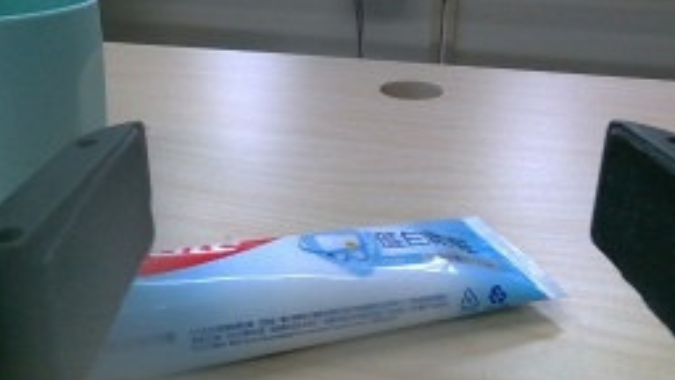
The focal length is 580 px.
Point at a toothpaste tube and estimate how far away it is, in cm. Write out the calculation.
Position in the image: (257, 296)
Edges: (307, 237), (327, 340)
Size in pixels = √((327 − 307)² + (340 − 237)²) = 105 px
Real size ≈ 3.5 cm
Depth = focal length × real size / size in pixels = 580 × 3.5 / 105 = 19.3 cm
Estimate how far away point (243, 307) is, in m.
0.17
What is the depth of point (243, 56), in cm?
55.6
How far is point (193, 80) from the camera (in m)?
0.48
